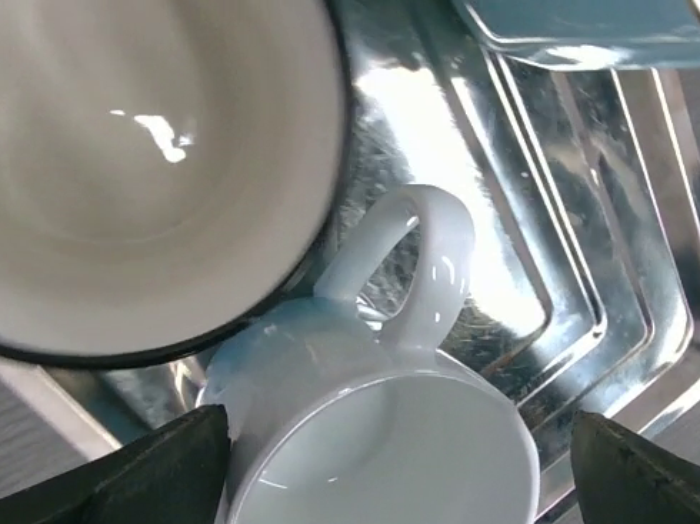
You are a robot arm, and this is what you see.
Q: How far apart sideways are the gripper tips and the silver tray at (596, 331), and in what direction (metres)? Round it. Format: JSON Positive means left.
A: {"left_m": -0.09}
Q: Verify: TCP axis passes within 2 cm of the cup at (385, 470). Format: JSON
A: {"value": false}
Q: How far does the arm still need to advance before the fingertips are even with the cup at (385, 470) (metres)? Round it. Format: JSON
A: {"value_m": 0.01}
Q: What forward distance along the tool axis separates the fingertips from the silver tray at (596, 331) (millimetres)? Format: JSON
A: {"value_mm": 106}
